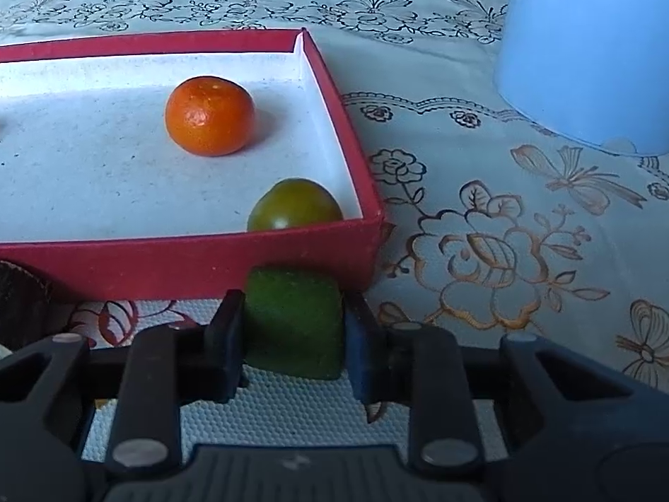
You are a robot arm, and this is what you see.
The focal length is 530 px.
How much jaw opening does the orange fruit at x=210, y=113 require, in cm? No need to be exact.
4 centimeters.

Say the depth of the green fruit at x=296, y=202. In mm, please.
181 millimeters.

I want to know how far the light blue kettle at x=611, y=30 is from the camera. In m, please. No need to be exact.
0.26 meters.

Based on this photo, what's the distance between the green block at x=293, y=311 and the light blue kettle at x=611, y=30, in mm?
256 millimeters.

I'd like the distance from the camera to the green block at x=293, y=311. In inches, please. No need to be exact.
5 inches.

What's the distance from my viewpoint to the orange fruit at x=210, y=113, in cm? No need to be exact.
24 centimeters.

